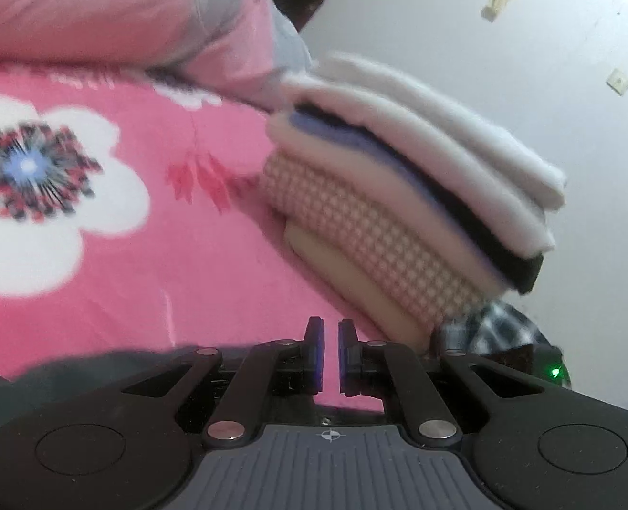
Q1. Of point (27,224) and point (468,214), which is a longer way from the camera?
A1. Between point (27,224) and point (468,214), the greater distance from the camera belongs to point (468,214).

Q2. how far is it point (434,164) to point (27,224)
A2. Point (434,164) and point (27,224) sit about 31.9 cm from each other.

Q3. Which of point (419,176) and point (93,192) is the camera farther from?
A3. Between point (419,176) and point (93,192), the one lying at greater depth is point (419,176).

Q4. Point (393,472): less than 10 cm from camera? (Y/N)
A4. Y

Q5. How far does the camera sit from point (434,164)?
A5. The z-distance from the camera to point (434,164) is 28.4 cm.

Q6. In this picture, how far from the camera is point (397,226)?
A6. The range from the camera to point (397,226) is 34.6 cm.

